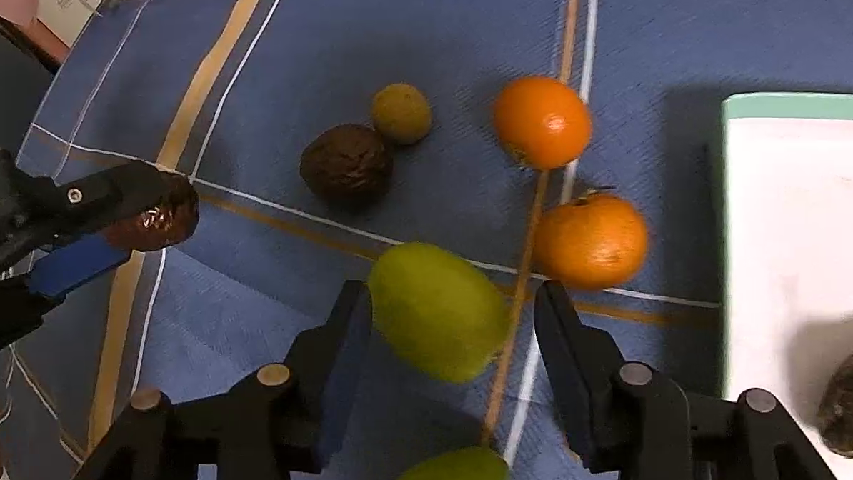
I need the width of the large green fruit at pixel (437,308). Reply in plain English.
Answer:
About 4.3 cm across.
Can you estimate how wide the orange at pixel (541,116) actually is? Reply in plain English.
Answer:
Around 3.2 cm across.
Estimate how far the orange at pixel (541,116) lies from the large green fruit at pixel (437,308) in the physical scene. Reply in plain English.
Answer:
About 7.2 cm, straight-line.
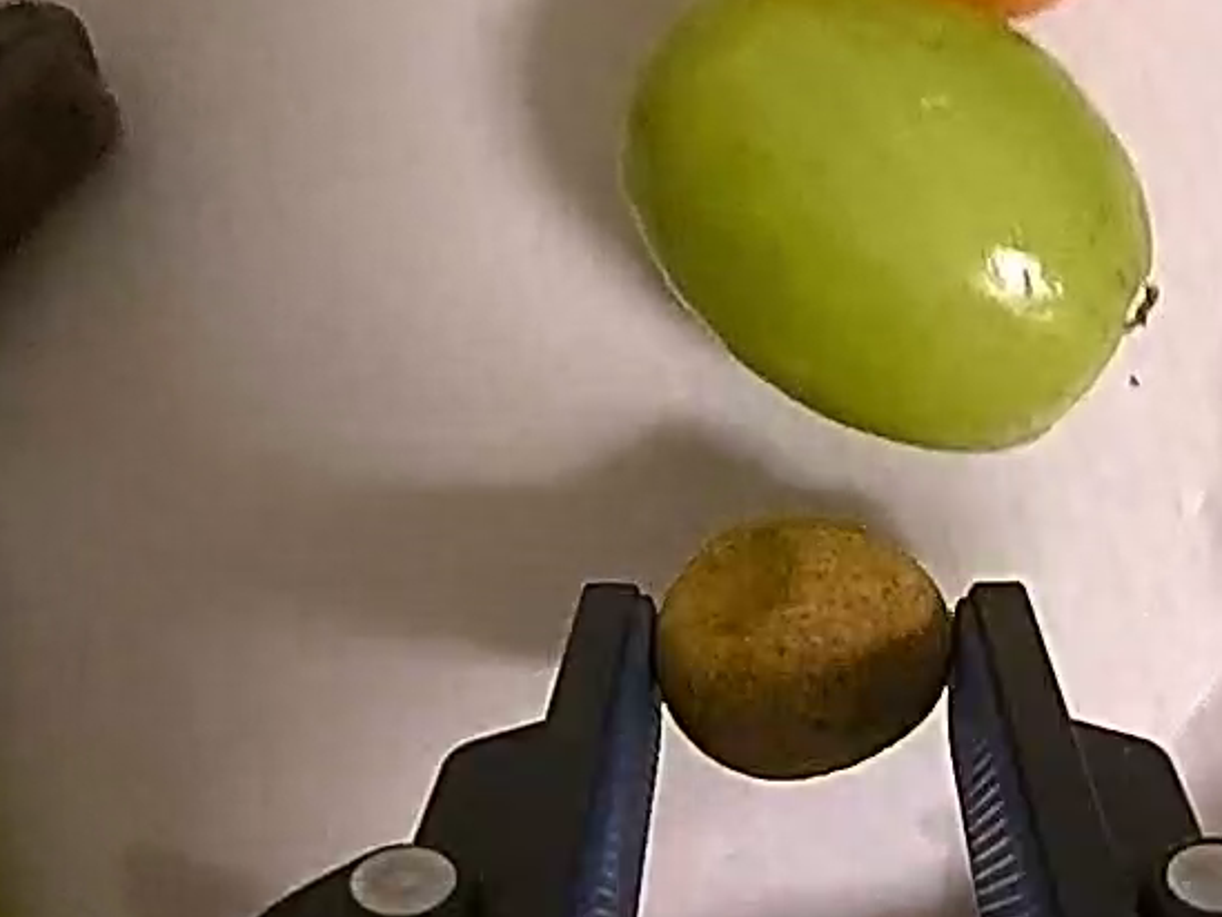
I need the width of the small tan fruit at pixel (800,637). Reply in plain English.
Answer:
About 2.5 cm across.
Can you estimate how wide the glossy green fruit at pixel (900,217) actually is? Reply in plain English.
Answer:
Around 4.8 cm across.
Estimate how far the small tan fruit at pixel (800,637) lies from the glossy green fruit at pixel (900,217) in the physical scene. Reply in plain English.
Answer:
About 3.6 cm, straight-line.
